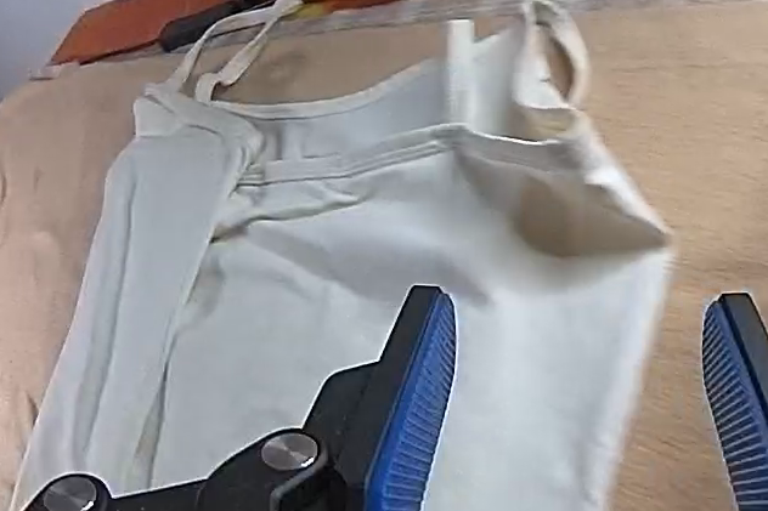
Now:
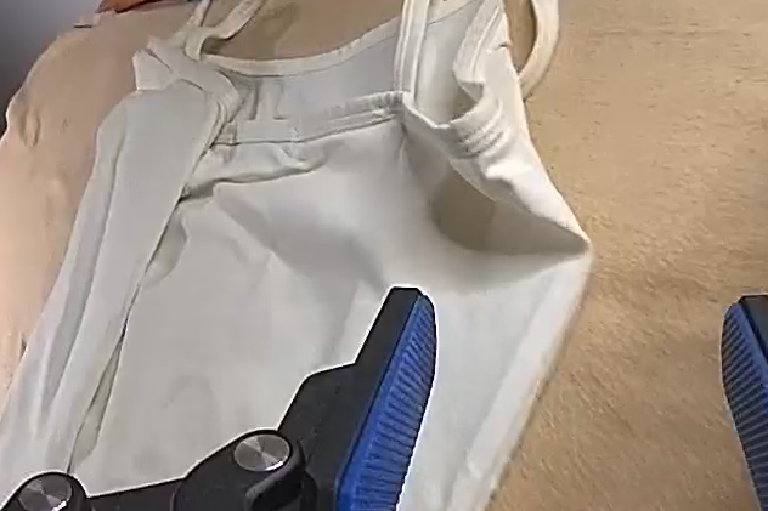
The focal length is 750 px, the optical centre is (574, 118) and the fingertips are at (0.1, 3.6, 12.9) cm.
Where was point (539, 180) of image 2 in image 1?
[625, 186]
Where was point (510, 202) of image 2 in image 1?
[603, 206]
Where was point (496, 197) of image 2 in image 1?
[588, 204]
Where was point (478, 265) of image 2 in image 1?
[565, 268]
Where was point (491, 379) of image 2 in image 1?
[599, 364]
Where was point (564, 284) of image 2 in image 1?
[652, 275]
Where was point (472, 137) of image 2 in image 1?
[572, 150]
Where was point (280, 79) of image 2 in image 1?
[303, 121]
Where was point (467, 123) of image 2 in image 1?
[563, 142]
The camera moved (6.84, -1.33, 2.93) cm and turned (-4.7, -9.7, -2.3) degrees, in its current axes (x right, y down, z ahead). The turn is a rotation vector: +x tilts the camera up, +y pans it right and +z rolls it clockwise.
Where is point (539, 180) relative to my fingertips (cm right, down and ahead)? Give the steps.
In image 1: (625, 186)
Lens distortion: small
Without the rotation = (625, 186) rotated by (4.7, 9.7, 2.3) degrees = (753, 130)
Shift in x = 753 − 539 = 214 px
Pixels from centre = 753 − 574 = 179 px
Depth = (focal length × move right − pixels from centre × move ahead) / shift = (750 × 6.84 − 179 × 2.93) / 214 = (5130 − 524.47) / 214 = 4605.53 / 214 = 21.5 cm
Right of the camera = (x − centre x) × depth / focal length = (539 − 574) × 21.5 / 750 = -1.0 cm
Down from the camera = (y − centre y) × depth / focal length = (180 − 118) × 21.5 / 750 = 1.8 cm
Offset = (right, down, depth) − fingertips = (-1.0, 1.8, 21.5) − (0.1, 3.6, 12.9) = (-1.1, -1.8, 8.6) cm
Between the fingers? no
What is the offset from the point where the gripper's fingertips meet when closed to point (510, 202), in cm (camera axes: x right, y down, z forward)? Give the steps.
In image 1: (603, 206)
Lens distortion: small
Without the rotation = (603, 206) rotated by (4.7, 9.7, 2.3) degrees = (729, 149)
Shift in x = 729 − 510 = 219 px
Pixels from centre = 729 − 574 = 155 px
Depth = (focal length × move right − pixels from centre × move ahead) / shift = (750 × 6.84 − 155 × 2.93) / 219 = (5130 − 454.15) / 219 = 4675.85 / 219 = 21.4 cm
Right of the camera = (x − centre x) × depth / focal length = (510 − 574) × 21.4 / 750 = -1.8 cm
Down from the camera = (y − centre y) × depth / focal length = (202 − 118) × 21.4 / 750 = 2.4 cm
Offset = (right, down, depth) − fingertips = (-1.8, 2.4, 21.4) − (0.1, 3.6, 12.9) = (-1.9, -1.2, 8.5) cm
Between the fingers? no
